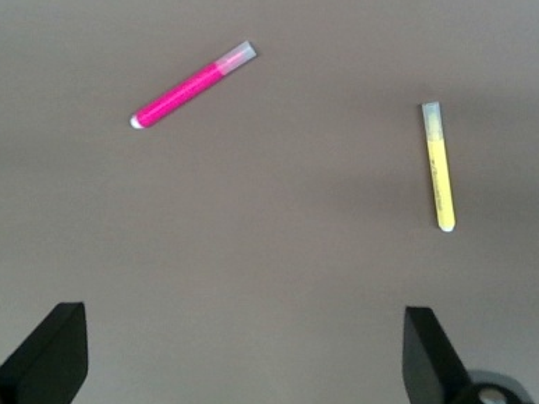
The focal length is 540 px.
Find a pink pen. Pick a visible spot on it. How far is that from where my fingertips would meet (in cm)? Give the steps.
Where the fingertips would meet: pixel (250, 318), depth ≈ 16.4 cm
Pink pen: pixel (206, 77), depth ≈ 49.1 cm
Ahead = object depth − fingertip depth = 49.1 − 16.4 = 32.7 cm
Right of the fingertips ≈ -6.1 cm
Down from the fingertips ≈ -10.0 cm
Total distance = √(ahead² + right² + down²) = √(32.7² + (-6.1)² + (-10.0)²) = 34.7 cm
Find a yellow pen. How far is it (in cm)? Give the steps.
Pixel: (429, 109)
Edges: (430, 103), (448, 232)
Size in pixels = √((448 − 430)² + (232 − 103)²) = 130 px
Real size ≈ 13.2 cm
Distance from the camera = focal length × real size ÷ size in pixels = 540 × 13.2 ÷ 130 = 54.8 cm
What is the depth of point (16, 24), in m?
0.485
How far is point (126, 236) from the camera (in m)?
0.543
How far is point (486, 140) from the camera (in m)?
0.520
